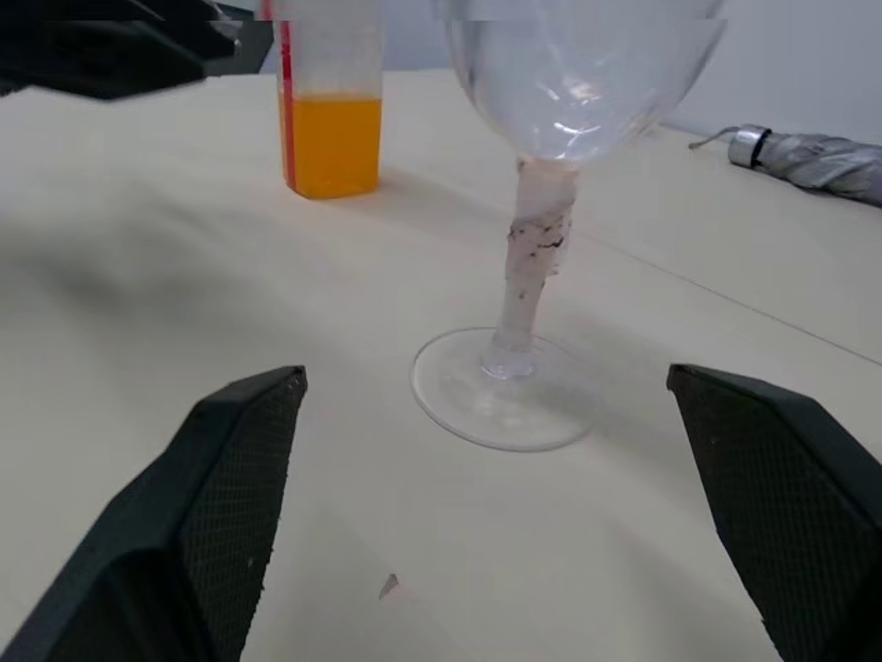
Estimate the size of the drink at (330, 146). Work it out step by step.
Actual size ≈ 6.0 cm
Edges: (330, 94), (330, 197)
Size in pixels = 197 − 94 = 103 px
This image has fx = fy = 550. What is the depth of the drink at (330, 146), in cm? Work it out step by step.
Distance = focal length × actual size / size in pixels = 550 × 6.0 / 103 = 32.0 cm
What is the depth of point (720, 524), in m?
0.09
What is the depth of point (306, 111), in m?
0.31
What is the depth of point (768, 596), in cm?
7.3
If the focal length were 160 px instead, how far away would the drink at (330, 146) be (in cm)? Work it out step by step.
Distance = focal length × actual size / size in pixels = 160 × 6.0 / 103 = 9.3 cm
